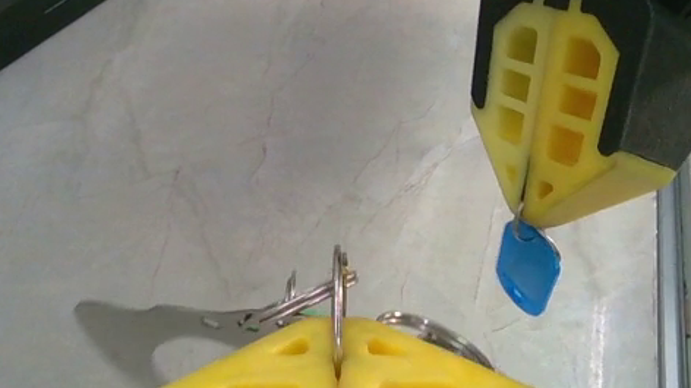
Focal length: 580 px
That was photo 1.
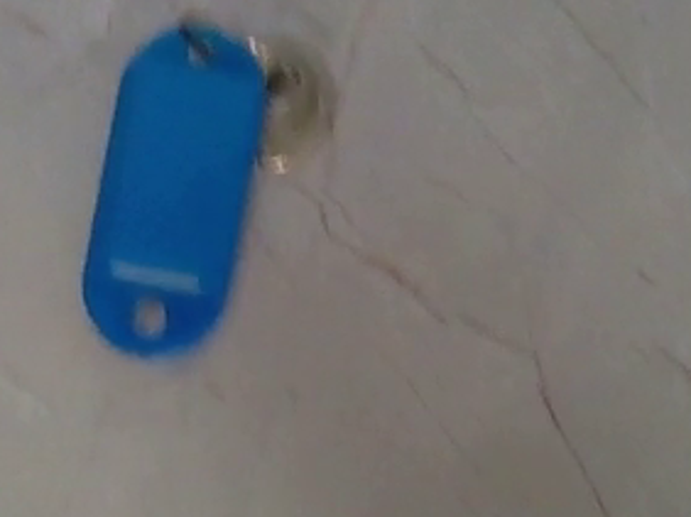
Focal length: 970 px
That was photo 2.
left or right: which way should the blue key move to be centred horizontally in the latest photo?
right

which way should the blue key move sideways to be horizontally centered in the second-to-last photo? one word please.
left

